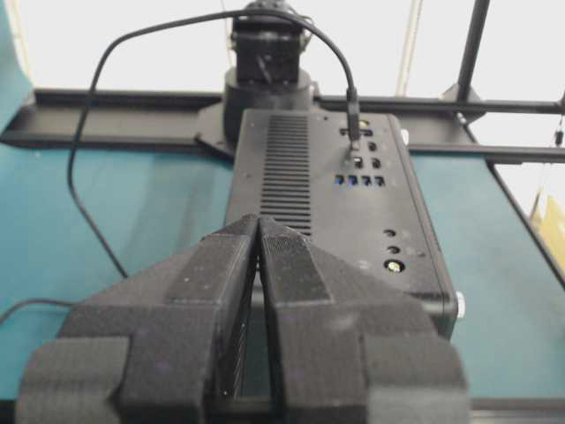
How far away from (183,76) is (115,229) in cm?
62.9

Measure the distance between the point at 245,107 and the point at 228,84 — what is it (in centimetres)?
4.1

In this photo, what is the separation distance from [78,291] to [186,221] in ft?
0.503

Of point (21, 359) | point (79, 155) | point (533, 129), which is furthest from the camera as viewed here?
point (533, 129)

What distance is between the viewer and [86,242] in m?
0.621

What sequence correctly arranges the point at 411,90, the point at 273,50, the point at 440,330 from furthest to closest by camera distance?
the point at 411,90 → the point at 273,50 → the point at 440,330

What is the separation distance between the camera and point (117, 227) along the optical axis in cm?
64.5

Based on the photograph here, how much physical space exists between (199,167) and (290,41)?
203 mm

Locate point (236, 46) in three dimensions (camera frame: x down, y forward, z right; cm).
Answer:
(-20.5, 71.2, -4.5)

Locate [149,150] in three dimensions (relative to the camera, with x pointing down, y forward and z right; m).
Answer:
(-0.081, 0.794, -0.173)

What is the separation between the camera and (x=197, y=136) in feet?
2.603

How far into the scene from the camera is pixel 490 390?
47.3 cm

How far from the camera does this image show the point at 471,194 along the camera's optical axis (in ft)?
2.378

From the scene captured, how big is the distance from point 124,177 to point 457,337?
0.452 meters

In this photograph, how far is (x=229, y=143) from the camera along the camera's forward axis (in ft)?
2.547

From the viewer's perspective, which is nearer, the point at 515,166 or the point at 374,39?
the point at 515,166

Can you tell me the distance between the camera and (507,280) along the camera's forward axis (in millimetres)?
589

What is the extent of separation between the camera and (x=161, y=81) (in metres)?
1.197

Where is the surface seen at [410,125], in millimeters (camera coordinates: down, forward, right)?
(-131, 893, 221)

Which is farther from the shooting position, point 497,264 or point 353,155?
point 497,264

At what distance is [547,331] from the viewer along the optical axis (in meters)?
0.531

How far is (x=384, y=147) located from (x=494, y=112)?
0.620 metres

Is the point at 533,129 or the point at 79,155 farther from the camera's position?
the point at 533,129
